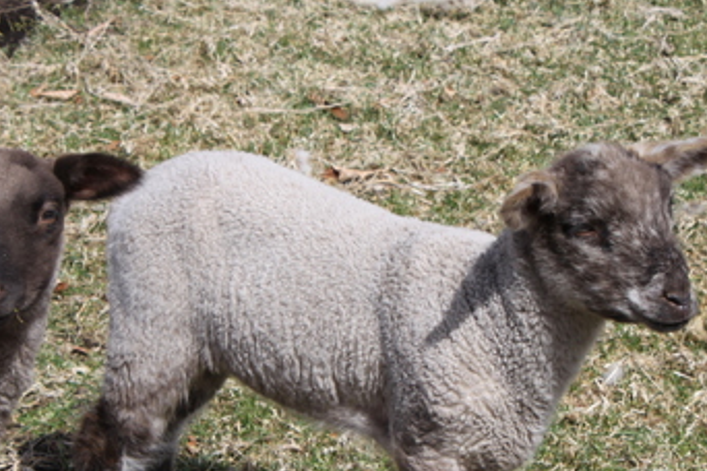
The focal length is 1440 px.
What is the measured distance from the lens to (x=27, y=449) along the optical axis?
23.3ft

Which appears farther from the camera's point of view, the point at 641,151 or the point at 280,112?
the point at 280,112

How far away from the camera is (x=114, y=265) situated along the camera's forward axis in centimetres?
621

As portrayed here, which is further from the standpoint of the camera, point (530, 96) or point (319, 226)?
point (530, 96)

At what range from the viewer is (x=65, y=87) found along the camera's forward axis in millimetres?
9605

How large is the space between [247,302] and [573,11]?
5370 mm

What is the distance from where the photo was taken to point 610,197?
5.41 meters

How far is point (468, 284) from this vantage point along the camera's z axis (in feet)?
18.8

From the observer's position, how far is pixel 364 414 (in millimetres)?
5882

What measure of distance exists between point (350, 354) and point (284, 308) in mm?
335

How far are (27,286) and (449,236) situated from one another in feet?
5.74

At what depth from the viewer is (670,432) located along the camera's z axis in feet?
24.6

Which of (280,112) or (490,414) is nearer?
(490,414)

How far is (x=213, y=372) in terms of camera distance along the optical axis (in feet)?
20.4

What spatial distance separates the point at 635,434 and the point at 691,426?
0.95 feet

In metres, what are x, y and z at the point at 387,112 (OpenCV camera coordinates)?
(0.22, -0.81, 9.58)

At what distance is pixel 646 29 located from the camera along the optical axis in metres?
10.4

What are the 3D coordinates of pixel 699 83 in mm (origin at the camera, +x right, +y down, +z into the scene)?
(2270, -996, 9832)

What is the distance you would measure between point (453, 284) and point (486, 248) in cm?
23

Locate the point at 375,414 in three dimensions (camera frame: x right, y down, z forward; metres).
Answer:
(0.09, 0.72, 5.84)

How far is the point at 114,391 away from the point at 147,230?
0.70m
